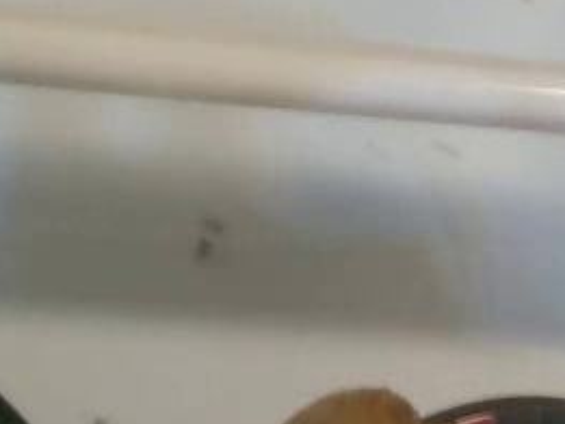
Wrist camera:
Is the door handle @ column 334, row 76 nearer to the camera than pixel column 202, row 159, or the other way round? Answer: door handle @ column 334, row 76
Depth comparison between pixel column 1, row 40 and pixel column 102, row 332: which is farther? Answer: pixel column 102, row 332
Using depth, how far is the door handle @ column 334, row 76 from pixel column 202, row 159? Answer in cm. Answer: 13.3
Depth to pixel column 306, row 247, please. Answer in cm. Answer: 42.9
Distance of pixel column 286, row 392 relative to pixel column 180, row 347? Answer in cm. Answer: 3.6
